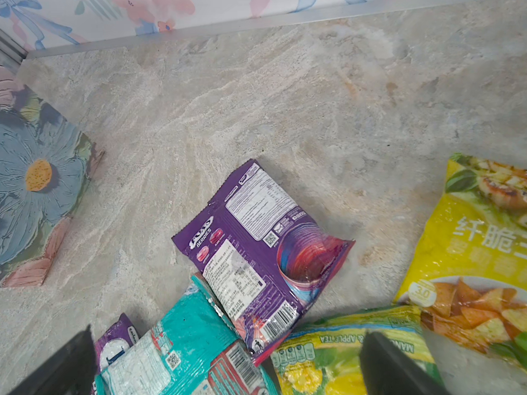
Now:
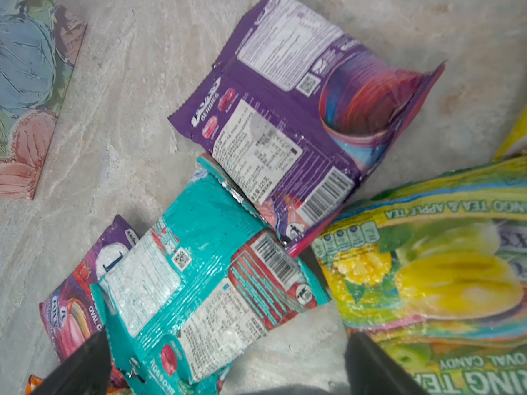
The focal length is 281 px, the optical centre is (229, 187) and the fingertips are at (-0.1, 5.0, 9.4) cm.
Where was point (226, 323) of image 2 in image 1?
out of view
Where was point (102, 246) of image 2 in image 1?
[107, 340]
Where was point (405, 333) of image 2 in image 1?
out of view
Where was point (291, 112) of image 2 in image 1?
[259, 256]
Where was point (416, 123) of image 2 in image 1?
[344, 270]
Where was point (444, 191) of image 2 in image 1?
[356, 326]
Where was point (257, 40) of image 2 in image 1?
[240, 197]
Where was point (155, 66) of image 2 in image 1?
[165, 194]
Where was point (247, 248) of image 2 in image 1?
[223, 356]
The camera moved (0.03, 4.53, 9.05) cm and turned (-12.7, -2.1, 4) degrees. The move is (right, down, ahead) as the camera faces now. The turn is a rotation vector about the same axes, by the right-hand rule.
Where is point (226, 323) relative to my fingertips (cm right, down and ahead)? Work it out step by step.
In image 1: out of view, so can't triangulate
Depth ≈ 18.2 cm
Right of the camera ≈ -0.2 cm
Down from the camera ≈ 8.2 cm
From the fingertips = (right, down, depth) - fingertips = (-0.2, 8.2, 18.2) - (-0.1, 5.0, 9.4) = (-0.1, 3.2, 8.8) cm
Would the fingertips close on that exact spot? no
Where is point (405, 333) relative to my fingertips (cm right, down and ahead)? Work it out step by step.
In image 1: out of view, so can't triangulate
Depth ≈ 15.5 cm
Right of the camera ≈ 9.8 cm
Down from the camera ≈ 7.5 cm
From the fingertips = (right, down, depth) - fingertips = (9.8, 7.5, 15.5) - (-0.1, 5.0, 9.4) = (9.9, 2.5, 6.1) cm
Would the fingertips close on that exact spot? no
